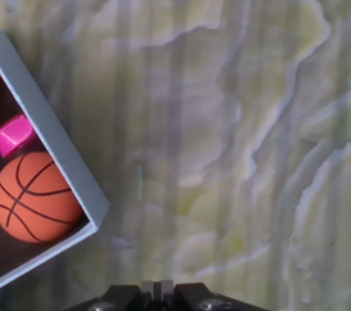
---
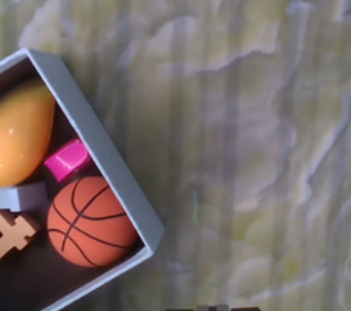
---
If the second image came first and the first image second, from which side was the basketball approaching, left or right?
right
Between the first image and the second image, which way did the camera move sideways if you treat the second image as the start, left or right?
right
